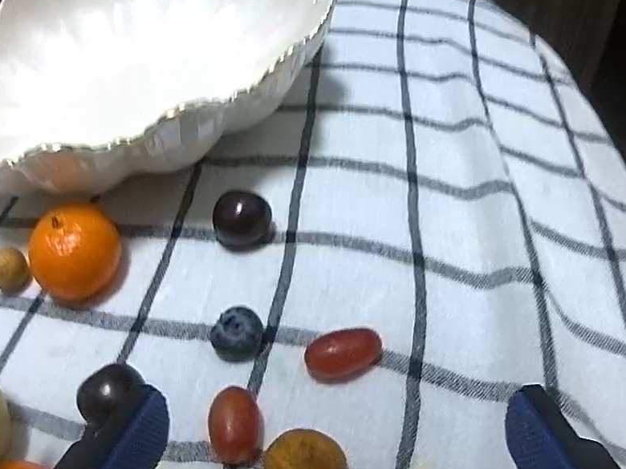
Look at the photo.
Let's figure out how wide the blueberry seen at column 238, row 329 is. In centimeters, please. 2.0
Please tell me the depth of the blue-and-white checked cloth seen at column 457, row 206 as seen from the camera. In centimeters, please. 24.5
